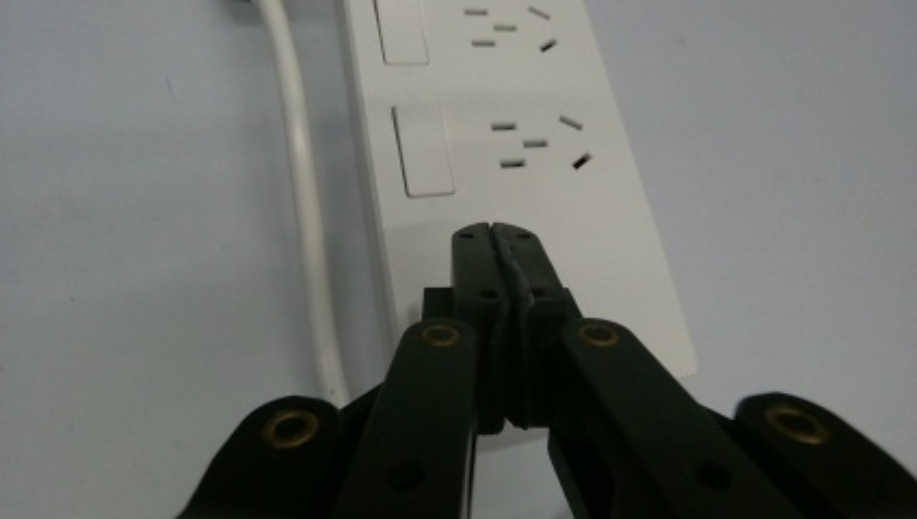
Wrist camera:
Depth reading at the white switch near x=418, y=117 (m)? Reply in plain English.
From the lens, the white switch near x=418, y=117 is about 0.139 m away.
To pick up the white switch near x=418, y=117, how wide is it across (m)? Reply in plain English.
The true width of the white switch near x=418, y=117 is 0.013 m.
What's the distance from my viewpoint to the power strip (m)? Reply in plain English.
From the lens, the power strip is about 0.142 m away.
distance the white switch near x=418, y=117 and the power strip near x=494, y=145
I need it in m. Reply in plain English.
The distance from the white switch near x=418, y=117 to the power strip near x=494, y=145 is 0.024 m.
